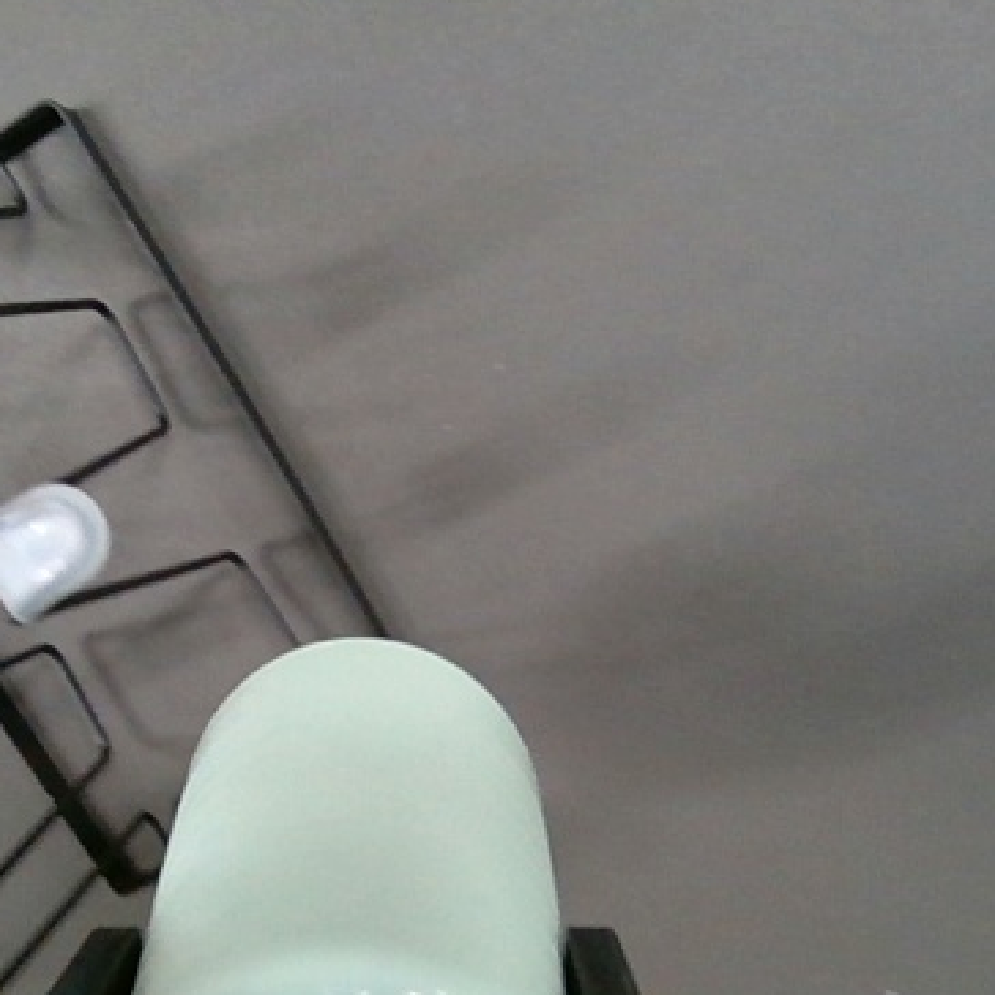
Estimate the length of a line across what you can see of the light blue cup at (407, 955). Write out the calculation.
Actual size ~ 5.2 cm
Edge pixels: (146, 955), (559, 955)
Apparent size = 559 - 146 = 413 px
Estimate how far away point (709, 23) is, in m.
0.299
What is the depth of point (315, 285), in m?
0.325
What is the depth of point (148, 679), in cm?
36.2
